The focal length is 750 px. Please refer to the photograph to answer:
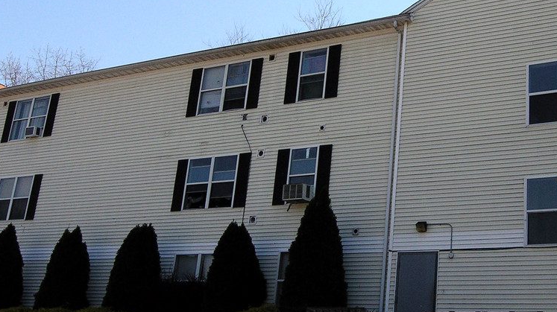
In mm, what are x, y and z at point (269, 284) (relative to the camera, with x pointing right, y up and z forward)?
(-211, -3197, 18602)

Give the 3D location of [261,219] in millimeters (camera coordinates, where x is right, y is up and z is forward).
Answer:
(-428, -1626, 19278)

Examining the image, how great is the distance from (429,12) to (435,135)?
11.2ft

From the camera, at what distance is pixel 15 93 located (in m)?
26.7

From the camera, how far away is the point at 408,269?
54.2 ft

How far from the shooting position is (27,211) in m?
24.2

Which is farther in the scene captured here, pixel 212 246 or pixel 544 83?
pixel 212 246

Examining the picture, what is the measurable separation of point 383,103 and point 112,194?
886 cm

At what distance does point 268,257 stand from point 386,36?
6.41 metres

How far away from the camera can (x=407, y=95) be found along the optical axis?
708 inches

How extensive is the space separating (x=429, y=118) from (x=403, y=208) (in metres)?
2.23

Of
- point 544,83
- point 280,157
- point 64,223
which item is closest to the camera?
point 544,83

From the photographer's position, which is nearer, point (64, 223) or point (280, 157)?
point (280, 157)

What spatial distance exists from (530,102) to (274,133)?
22.5ft

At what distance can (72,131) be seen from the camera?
2444cm

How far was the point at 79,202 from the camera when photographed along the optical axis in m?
23.1

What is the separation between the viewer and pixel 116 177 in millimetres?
22652

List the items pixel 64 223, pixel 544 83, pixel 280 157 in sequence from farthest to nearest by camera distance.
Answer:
pixel 64 223
pixel 280 157
pixel 544 83

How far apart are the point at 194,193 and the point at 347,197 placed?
4747mm

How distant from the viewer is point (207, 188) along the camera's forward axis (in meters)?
20.6

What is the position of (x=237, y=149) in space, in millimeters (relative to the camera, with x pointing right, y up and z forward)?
(-1099, 183, 20470)

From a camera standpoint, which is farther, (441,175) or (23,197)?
(23,197)

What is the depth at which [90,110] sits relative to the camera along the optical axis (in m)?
24.3
